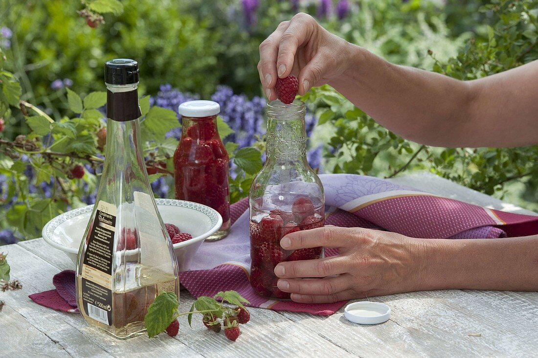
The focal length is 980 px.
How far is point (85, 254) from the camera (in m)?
0.989
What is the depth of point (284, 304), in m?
1.057
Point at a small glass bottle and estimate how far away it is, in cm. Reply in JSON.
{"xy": [123, 222], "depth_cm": 97.5}
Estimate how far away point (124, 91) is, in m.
0.925
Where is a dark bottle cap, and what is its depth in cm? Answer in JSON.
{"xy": [121, 71], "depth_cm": 91.1}
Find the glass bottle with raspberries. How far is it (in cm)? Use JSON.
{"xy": [283, 198], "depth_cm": 108.0}
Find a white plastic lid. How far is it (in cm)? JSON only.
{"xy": [367, 313], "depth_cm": 103.5}
